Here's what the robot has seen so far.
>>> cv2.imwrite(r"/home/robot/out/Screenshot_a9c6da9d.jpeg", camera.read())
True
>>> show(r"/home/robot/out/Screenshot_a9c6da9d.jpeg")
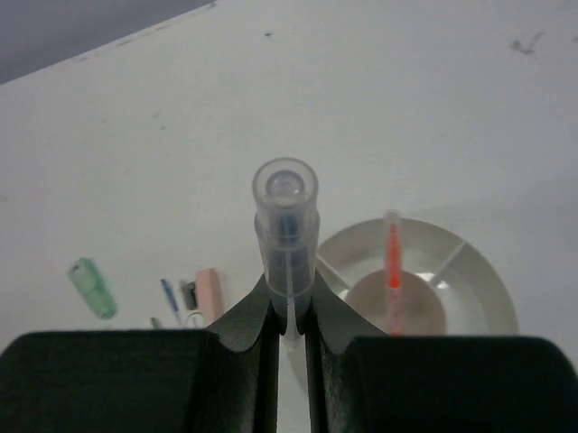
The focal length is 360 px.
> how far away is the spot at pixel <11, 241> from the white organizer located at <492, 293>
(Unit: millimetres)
569
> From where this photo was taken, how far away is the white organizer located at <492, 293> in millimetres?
233
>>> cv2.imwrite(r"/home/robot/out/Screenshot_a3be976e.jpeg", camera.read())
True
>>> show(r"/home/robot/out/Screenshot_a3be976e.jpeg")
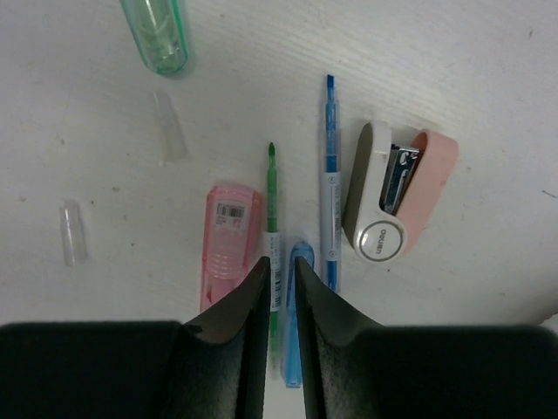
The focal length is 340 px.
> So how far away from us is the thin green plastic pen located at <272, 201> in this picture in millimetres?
177
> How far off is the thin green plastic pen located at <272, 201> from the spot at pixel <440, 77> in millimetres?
100
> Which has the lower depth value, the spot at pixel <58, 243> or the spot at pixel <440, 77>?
spot at pixel <440, 77>
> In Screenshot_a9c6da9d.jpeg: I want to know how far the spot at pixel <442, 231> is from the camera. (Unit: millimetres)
239
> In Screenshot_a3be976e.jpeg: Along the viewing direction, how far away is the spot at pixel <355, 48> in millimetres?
156
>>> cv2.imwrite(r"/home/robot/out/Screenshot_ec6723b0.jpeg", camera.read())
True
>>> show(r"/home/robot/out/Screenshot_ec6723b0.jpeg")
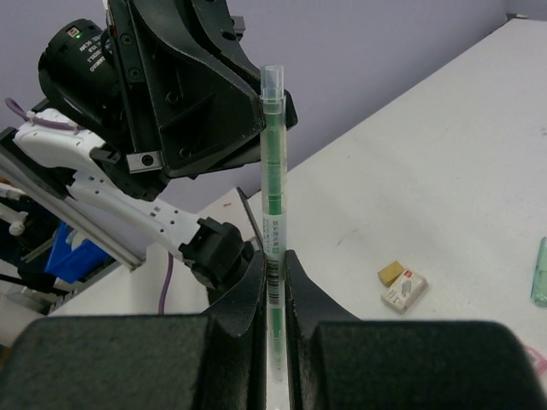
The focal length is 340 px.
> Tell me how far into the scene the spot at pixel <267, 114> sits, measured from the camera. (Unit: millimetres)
115
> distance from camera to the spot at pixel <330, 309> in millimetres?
83
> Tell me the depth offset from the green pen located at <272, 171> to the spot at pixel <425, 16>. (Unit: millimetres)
589
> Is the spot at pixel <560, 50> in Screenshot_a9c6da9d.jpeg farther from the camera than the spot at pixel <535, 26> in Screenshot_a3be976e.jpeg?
Yes
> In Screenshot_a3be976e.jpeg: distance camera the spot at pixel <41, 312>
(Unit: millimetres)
201
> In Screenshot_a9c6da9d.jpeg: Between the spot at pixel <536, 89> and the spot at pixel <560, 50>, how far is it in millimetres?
54
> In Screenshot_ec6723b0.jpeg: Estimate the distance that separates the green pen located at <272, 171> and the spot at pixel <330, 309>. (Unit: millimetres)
57
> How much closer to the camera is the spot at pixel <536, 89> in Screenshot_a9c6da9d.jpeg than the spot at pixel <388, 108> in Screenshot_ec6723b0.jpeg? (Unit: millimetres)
371
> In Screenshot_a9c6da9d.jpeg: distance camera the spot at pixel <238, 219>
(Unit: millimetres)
394
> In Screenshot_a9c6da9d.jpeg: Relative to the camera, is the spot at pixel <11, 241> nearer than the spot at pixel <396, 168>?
No
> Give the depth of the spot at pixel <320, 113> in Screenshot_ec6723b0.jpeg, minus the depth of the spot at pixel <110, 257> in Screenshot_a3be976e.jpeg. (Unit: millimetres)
571
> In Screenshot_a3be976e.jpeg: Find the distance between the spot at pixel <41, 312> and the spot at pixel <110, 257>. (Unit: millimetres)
60
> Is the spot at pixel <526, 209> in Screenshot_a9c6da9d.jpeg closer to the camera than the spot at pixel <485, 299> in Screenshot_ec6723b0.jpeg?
Yes
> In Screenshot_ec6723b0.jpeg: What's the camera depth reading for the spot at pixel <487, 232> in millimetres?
434
